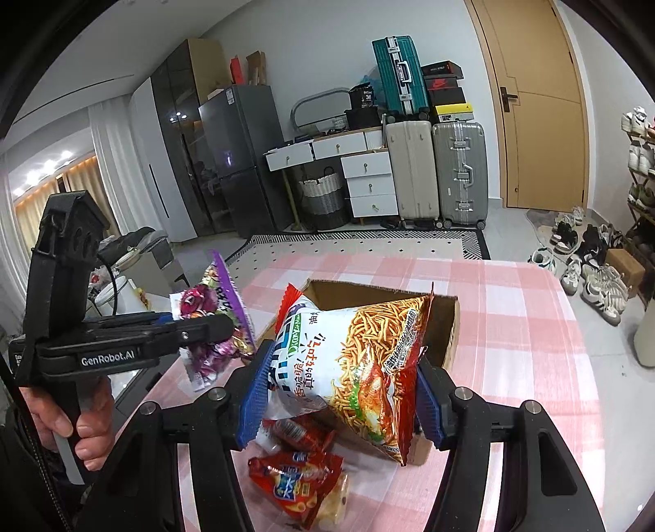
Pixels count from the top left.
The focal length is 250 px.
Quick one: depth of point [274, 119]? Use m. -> The depth is 2.1 m.
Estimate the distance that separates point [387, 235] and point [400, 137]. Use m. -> roughly 0.8 m
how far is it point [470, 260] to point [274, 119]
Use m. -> Looks like 2.4 m.
